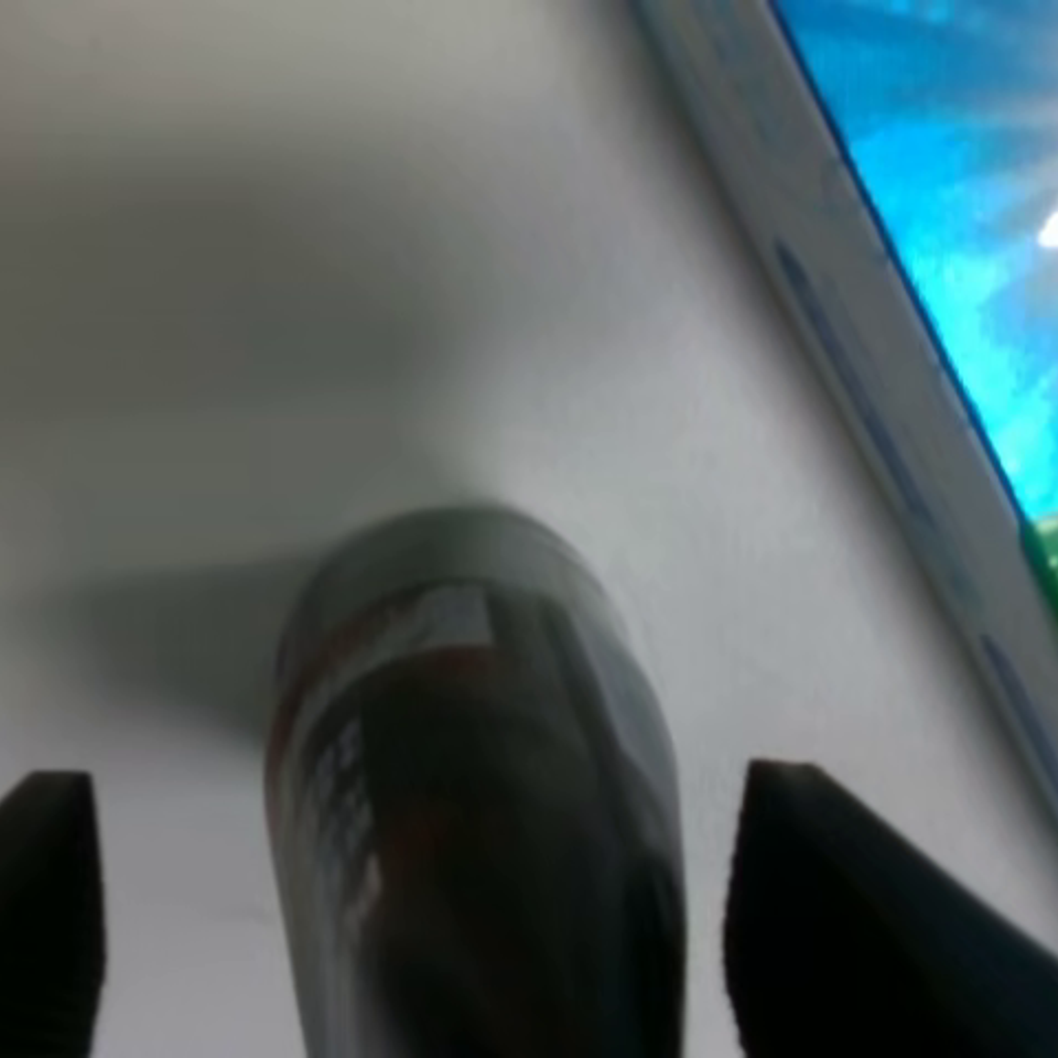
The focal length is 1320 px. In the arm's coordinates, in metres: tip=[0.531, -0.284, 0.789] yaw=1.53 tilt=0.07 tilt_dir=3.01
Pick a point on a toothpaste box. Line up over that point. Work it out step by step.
Toothpaste box: at (920, 287)
Where the gripper would land: (415, 614)
Error right in the picture: about 0.046 m
Error up in the picture: about 0.049 m
Picture right, in the arm's axes = (cos(yaw), sin(yaw)) = (cos(1.53), sin(1.53)) = (0.041, 0.999)
Picture up, in the arm's axes = (-sin(yaw), cos(yaw)) = (-0.999, 0.041)
Move = error right * picture right + error up * picture up = 0.046 * (0.041, 0.999) + 0.049 * (-0.999, 0.041) = (-0.047, 0.048) m
Target = tip + move = (0.531, -0.284) + (-0.047, 0.048) = (0.484, -0.236) m
Length of the move = sqrt((-0.047)^2 + 0.048^2) = 0.067 m
Lined up before the move (within 0.02 m)? 0.067 >= 0.02, so no
